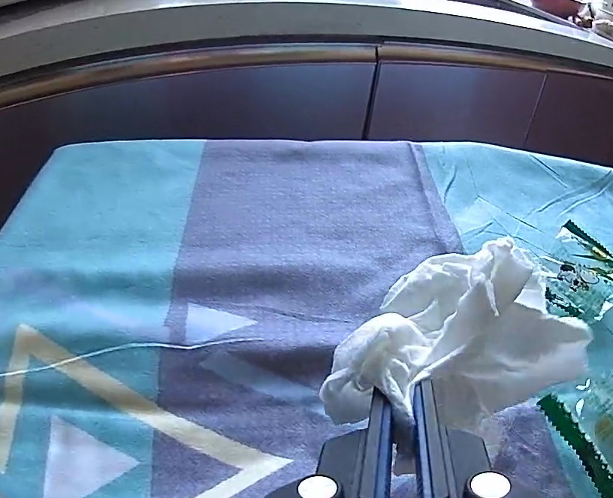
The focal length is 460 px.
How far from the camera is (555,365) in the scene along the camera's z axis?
131mm

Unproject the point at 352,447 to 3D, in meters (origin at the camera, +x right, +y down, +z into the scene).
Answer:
(0.009, 0.042, 0.092)

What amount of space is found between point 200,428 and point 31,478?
7.7 cm

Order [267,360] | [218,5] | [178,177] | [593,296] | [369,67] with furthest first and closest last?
[369,67] → [218,5] → [178,177] → [593,296] → [267,360]

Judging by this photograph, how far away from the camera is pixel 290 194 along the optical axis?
298mm

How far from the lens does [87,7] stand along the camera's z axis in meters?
0.441

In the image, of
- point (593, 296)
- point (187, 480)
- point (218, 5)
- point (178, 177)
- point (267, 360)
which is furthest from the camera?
point (218, 5)

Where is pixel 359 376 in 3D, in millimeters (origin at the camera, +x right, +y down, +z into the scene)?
(13, 33, 115)

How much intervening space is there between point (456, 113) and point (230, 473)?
24.47 inches

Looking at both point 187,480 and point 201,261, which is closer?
point 187,480

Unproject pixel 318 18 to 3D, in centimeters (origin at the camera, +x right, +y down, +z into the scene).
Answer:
(0.4, -26.5, 48.8)

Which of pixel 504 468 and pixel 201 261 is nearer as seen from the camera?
pixel 504 468

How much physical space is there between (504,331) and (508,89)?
25.41 inches

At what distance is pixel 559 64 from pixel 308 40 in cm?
46.6

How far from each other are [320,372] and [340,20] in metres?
0.443

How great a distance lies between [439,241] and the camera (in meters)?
0.274

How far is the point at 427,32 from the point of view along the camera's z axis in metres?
0.550

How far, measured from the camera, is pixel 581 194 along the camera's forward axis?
34.4cm

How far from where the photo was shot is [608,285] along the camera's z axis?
24.8 centimetres

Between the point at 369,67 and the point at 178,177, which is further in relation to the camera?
the point at 369,67

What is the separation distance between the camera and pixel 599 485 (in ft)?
0.481

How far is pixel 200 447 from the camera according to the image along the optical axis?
163 mm

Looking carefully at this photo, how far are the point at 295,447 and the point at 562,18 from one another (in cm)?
119.9
